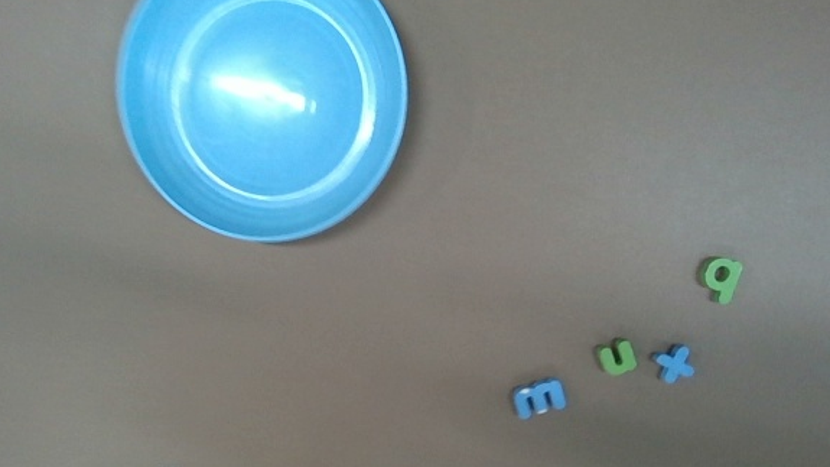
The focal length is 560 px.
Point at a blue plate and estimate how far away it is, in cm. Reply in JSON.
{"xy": [261, 88], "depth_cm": 39.6}
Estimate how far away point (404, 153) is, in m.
0.41
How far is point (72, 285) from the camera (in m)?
0.44
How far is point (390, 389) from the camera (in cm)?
44.2
